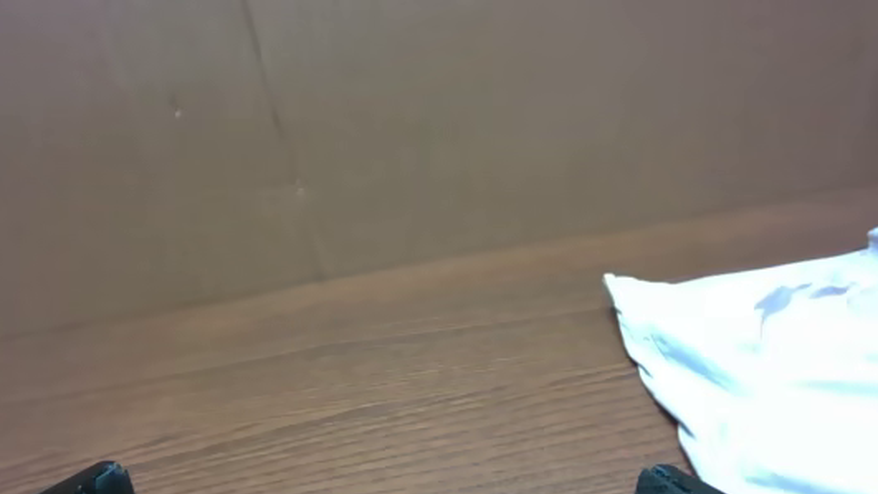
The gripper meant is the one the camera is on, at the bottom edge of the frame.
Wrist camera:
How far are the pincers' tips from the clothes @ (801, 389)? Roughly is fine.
34 centimetres
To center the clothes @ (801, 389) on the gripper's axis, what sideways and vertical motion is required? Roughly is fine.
right by 25 centimetres; down by 11 centimetres
